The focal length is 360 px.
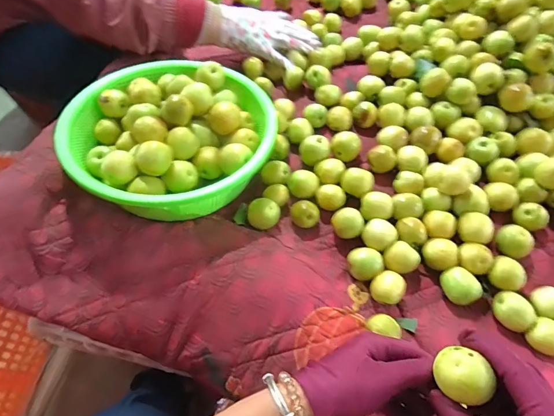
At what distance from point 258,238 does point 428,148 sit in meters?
0.27

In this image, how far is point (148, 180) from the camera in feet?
1.37

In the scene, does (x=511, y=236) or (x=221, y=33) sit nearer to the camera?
(x=511, y=236)

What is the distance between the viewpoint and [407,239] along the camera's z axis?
0.44m

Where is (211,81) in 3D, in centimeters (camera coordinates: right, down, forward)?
(-9.4, -18.2, 51.1)

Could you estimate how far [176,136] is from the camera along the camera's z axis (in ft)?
1.43

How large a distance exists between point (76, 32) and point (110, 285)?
394mm

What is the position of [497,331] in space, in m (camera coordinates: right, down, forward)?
(0.245, 0.138, 0.403)

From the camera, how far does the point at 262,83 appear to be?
573 mm

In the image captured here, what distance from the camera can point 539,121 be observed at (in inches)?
20.38

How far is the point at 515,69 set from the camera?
1.719 ft

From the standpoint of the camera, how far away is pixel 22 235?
42.6cm

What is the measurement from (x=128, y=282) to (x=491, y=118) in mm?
536

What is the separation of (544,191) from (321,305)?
319 millimetres

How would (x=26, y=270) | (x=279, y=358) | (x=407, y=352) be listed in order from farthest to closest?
(x=26, y=270)
(x=279, y=358)
(x=407, y=352)

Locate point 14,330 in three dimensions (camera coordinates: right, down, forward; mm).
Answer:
(-511, 239, 695)

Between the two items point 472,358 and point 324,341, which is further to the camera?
point 324,341

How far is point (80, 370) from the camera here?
0.79m

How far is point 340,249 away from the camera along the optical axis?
1.531 ft

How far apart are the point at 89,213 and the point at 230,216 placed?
0.579ft

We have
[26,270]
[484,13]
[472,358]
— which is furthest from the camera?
[484,13]

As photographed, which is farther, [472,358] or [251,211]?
[251,211]

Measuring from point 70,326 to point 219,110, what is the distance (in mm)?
325
